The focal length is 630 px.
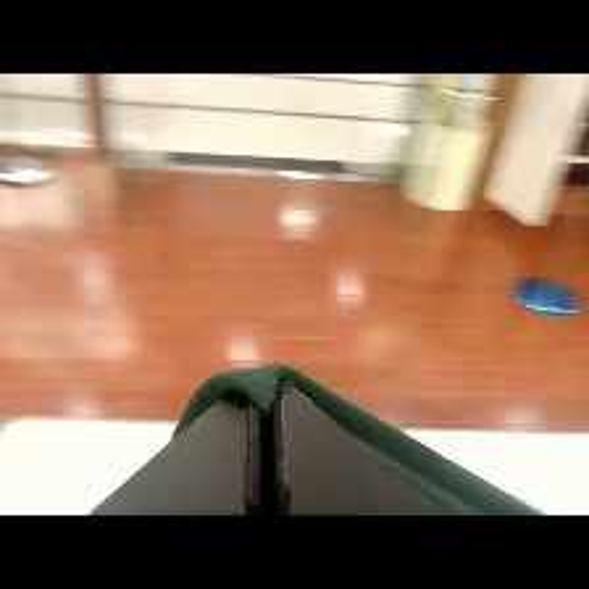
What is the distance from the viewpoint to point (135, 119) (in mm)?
1022

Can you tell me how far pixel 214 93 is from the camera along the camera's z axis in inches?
39.30

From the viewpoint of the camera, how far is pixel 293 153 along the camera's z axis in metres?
1.070

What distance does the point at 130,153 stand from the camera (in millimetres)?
1051

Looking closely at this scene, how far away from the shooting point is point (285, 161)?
107.5cm

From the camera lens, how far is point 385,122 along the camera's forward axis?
3.429 ft
